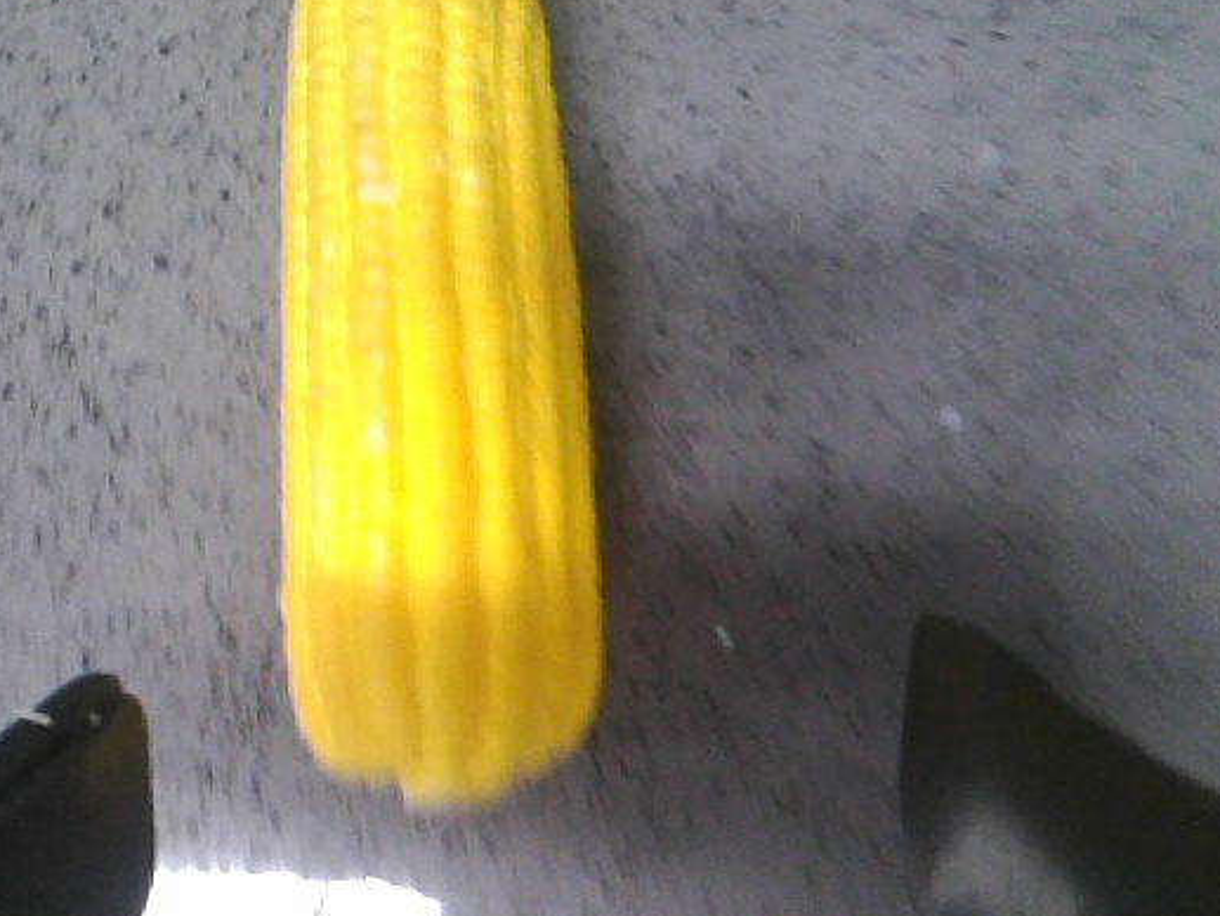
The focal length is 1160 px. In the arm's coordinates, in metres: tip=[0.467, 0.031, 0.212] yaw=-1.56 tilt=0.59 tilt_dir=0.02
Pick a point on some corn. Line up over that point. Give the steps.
Corn: at (442, 612)
Spot straight below the gripper: (543, 737)
Error right in the picture ~ -0.014 m
Error up in the picture ~ 0.017 m
Picture right, in the arm's axes = (cos(yaw), sin(yaw)) = (cos(-1.56), sin(-1.56)) = (0.011, -1.000)
Picture up, in the arm's axes = (-sin(yaw), cos(yaw)) = (1.000, 0.011)
Move = error right * picture right + error up * picture up = -0.014 * (0.011, -1.000) + 0.017 * (1.000, 0.011) = (0.017, 0.014) m
New position = tip + move = (0.467, 0.031) + (0.017, 0.014) = (0.484, 0.045) m
Distance to move = sqrt(0.017**2 + 0.014**2) = 0.022 m
Lined up to begin with (within 0.02 m)? 0.022 >= 0.02, so no
